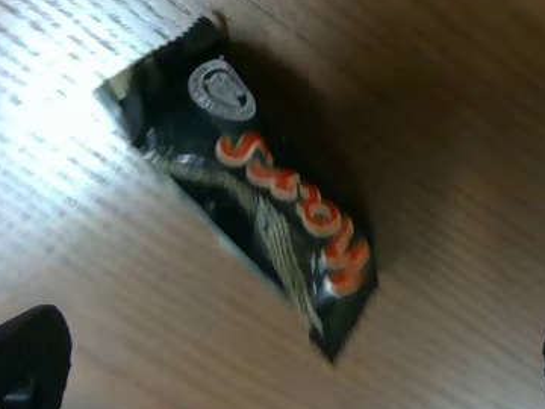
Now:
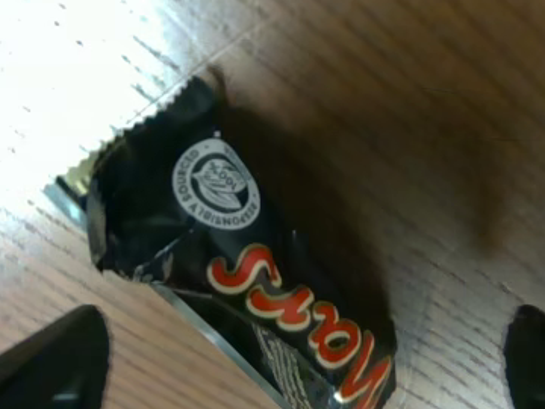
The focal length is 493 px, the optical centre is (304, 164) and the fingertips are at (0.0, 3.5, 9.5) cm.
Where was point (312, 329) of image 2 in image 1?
[299, 200]
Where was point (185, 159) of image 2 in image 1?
[198, 71]
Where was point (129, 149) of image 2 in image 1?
[155, 65]
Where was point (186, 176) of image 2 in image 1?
[199, 81]
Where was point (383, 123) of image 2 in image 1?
[351, 49]
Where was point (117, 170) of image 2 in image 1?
[146, 79]
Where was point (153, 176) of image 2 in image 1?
[172, 86]
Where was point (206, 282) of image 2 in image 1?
[215, 154]
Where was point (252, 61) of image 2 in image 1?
[246, 4]
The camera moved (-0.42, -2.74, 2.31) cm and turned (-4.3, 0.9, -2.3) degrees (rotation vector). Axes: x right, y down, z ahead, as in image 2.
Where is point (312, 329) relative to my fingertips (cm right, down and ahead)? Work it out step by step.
Match in image 1: (299, 200)
Lens distortion: small
Corrected for the turn = (299, 200) rotated by (4.3, -0.9, 2.3) degrees = (291, 163)
Parallax in y = 163 − 329 = -166 px
Pixels from centre = 163 − 164 = -1 px
Depth = (focal length × move down − pixels from centre × move ahead) ÷ parallax = (493 × (-2.74) − (-1) × 2.31) ÷ (-166) = (-1350.82 − (-2.31)) ÷ (-166) = -1348.51 ÷ (-166) = 8.1 cm
Right of the camera = (x − centre x) × depth ÷ focal length = (312 − 304) × 8.1 ÷ 493 = 0.1 cm
Down from the camera = (y − centre y) × depth ÷ focal length = (329 − 164) × 8.1 ÷ 493 = 2.7 cm
Offset = (right, down, depth) − fingertips = (0.1, 2.7, 8.1) − (0.0, 3.5, 9.5) = (0.1, -0.8, -1.4) cm
Would the fingertips close on that exact spot? maybe
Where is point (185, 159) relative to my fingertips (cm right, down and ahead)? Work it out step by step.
Match in image 1: (198, 71)
Lens distortion: small
Corrected for the turn = (198, 71) rotated by (4.3, -0.9, 2.3) degrees = (193, 27)
Parallax in y = 27 − 159 = -132 px
Pixels from centre = 27 − 164 = -137 px
Depth = (focal length × move down − pixels from centre × move ahead) ÷ parallax = (493 × (-2.74) − (-137) × 2.31) ÷ (-132) = (-1350.82 − (-316.47)) ÷ (-132) = -1034.35 ÷ (-132) = 7.8 cm
Right of the camera = (x − centre x) × depth ÷ focal length = (185 − 304) × 7.8 ÷ 493 = -1.9 cm
Down from the camera = (y − centre y) × depth ÷ focal length = (159 − 164) × 7.8 ÷ 493 = -0.1 cm
Offset = (right, down, depth) − fingertips = (-1.9, -0.1, 7.8) − (0.0, 3.5, 9.5) = (-1.9, -3.6, -1.7) cm
Would the fingertips close on that exact spot? no
